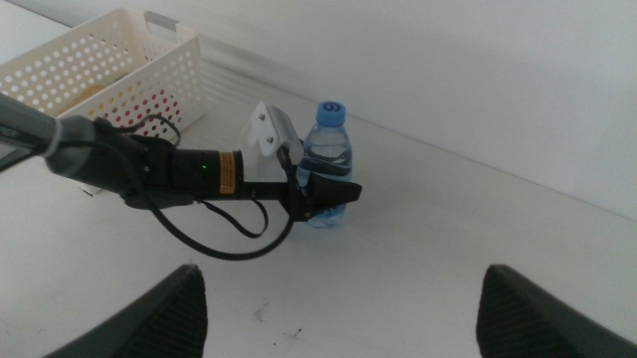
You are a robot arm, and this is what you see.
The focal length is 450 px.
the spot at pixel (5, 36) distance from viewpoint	93.2 centimetres
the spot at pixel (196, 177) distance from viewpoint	46.4 centimetres
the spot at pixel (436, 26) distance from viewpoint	58.3 centimetres
